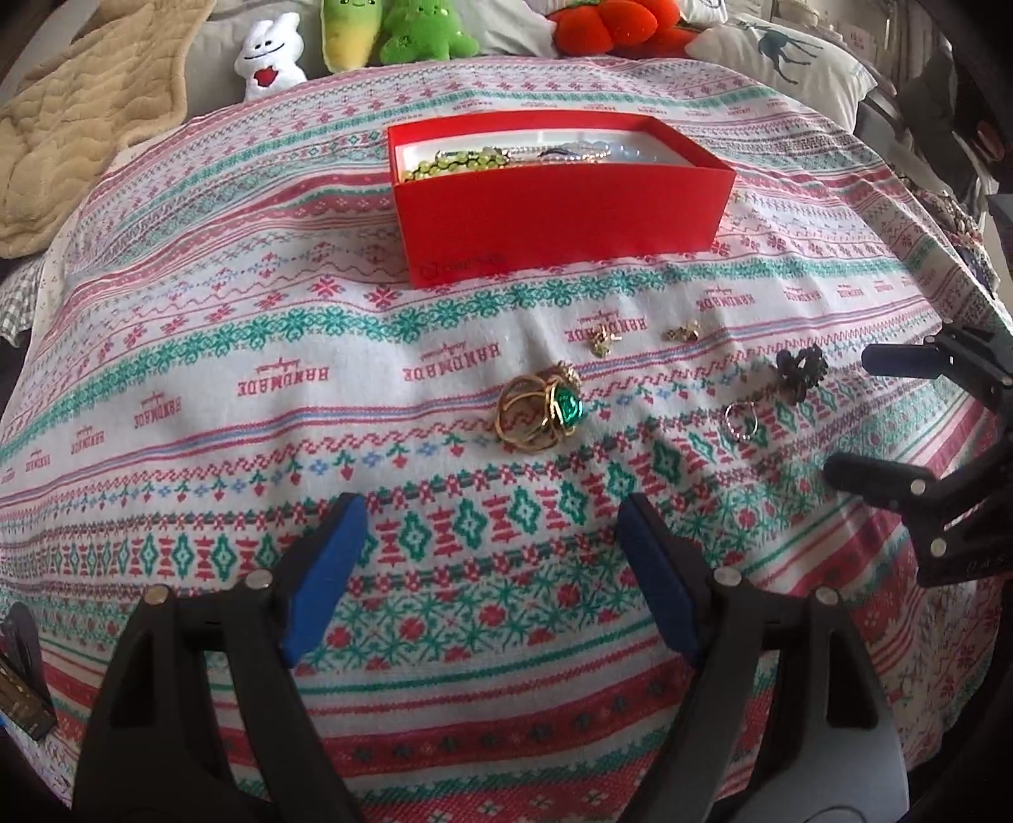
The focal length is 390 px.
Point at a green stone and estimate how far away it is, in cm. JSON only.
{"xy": [571, 409], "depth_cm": 12.6}
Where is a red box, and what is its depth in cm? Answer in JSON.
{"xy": [532, 215], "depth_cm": 15.8}
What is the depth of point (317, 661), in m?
0.08
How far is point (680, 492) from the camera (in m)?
0.11
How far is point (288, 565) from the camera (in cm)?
7.5
